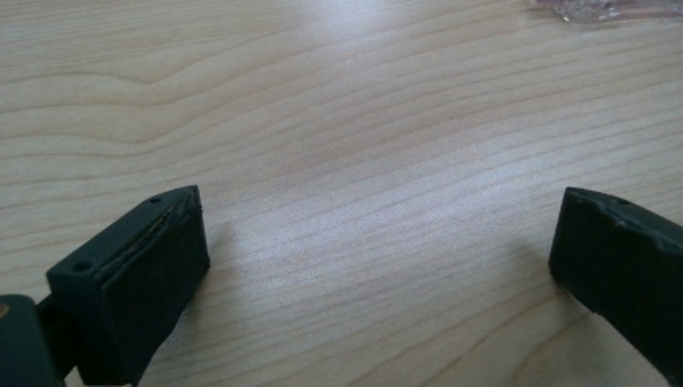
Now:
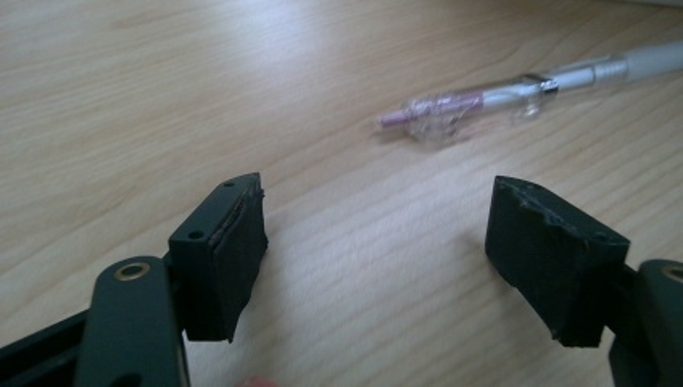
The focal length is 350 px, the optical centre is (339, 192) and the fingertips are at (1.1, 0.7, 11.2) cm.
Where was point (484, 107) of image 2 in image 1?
out of view
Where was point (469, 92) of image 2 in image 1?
out of view
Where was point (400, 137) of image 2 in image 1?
[549, 16]
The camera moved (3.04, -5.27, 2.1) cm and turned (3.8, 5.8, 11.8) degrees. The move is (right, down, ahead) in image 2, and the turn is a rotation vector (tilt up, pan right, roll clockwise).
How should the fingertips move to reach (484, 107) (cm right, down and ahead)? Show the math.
Match in image 1: out of view, so can't triangulate
Depth ≈ 12.0 cm
Right of the camera = (x - centre x) * depth / focal length = (484 - 339) * 12.0 / 350 = 5.0 cm
Down from the camera = (y - centre y) * depth / focal length = (107 - 192) * 12.0 / 350 = -2.9 cm
Offset = (right, down, depth) - fingertips = (5.0, -2.9, 12.0) - (1.1, 0.7, 11.2) = (3.9, -3.6, 0.8) cm
Is that point where the fingertips would close? no
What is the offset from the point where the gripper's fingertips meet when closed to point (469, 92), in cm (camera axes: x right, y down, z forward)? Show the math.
Match in image 1: out of view, so can't triangulate
Depth ≈ 12.1 cm
Right of the camera = (x - centre x) * depth / focal length = (469 - 339) * 12.1 / 350 = 4.5 cm
Down from the camera = (y - centre y) * depth / focal length = (92 - 192) * 12.1 / 350 = -3.5 cm
Offset = (right, down, depth) - fingertips = (4.5, -3.5, 12.1) - (1.1, 0.7, 11.2) = (3.4, -4.2, 0.9) cm
Is that point where the fingertips would close? no
